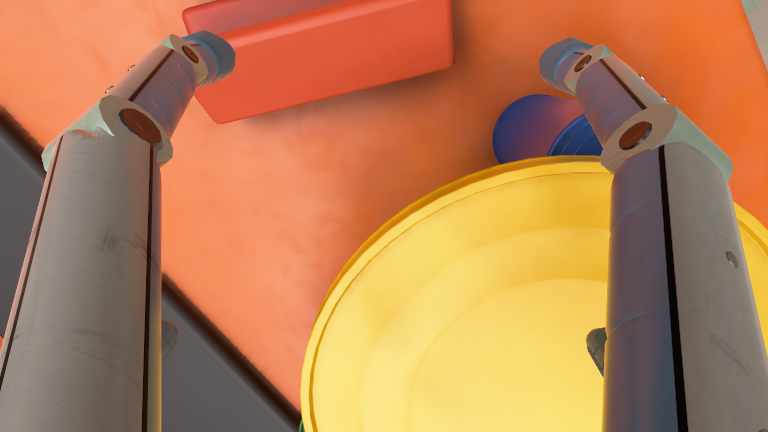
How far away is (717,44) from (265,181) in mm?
372

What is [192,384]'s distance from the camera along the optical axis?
402 mm

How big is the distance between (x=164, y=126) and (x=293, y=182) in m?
0.278

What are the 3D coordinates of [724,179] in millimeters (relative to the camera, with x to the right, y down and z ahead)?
(51, -5, 62)

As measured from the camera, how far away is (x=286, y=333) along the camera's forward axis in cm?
40.4

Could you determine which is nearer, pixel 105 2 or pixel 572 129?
pixel 572 129

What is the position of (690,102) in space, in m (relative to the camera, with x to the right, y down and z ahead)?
(0.245, -0.091, 0.332)

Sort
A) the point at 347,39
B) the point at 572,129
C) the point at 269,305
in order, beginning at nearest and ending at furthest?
1. the point at 572,129
2. the point at 347,39
3. the point at 269,305

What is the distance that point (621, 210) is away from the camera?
0.061 metres

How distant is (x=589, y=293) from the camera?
23.8 centimetres

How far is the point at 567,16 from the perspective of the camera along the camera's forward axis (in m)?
0.312

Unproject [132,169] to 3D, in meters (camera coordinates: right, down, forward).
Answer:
(-0.037, -0.007, 0.062)

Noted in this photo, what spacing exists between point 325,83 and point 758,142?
0.355 m

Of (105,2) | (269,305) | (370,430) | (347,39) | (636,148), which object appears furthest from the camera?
(269,305)

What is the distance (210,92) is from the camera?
0.264 m

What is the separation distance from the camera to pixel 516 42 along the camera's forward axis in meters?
0.318

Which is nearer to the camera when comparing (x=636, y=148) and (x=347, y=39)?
(x=636, y=148)

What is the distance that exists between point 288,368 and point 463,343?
0.235 metres

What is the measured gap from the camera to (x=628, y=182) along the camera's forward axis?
63 millimetres

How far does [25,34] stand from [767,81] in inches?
22.70

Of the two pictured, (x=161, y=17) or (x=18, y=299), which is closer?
(x=18, y=299)

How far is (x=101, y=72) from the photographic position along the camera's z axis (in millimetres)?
325

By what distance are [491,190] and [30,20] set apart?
362 mm
